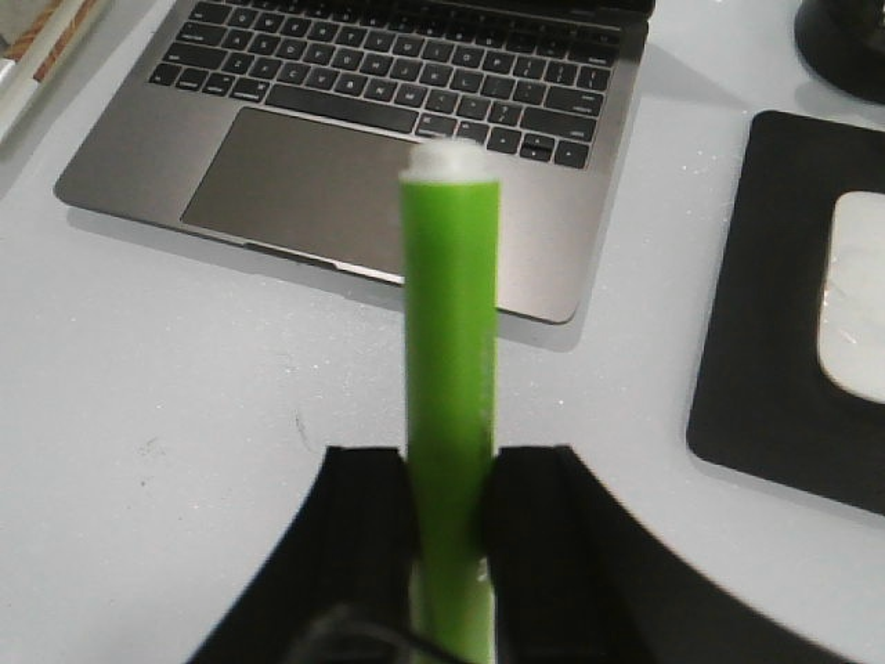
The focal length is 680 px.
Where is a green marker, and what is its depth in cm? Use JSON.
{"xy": [447, 190], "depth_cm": 9.4}
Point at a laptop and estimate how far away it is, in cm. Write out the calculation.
Pixel: (263, 125)
Opposite edges: (145, 49), (613, 164)
Apparent span = √((613 − 145)² + (164 − 49)²) = 482 px
Real span ≈ 30.0 cm
Depth = focal length × real span / apparent span = 680 × 30.0 / 482 = 42.3 cm
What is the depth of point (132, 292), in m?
0.369
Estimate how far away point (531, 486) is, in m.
0.104
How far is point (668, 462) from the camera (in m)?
0.307
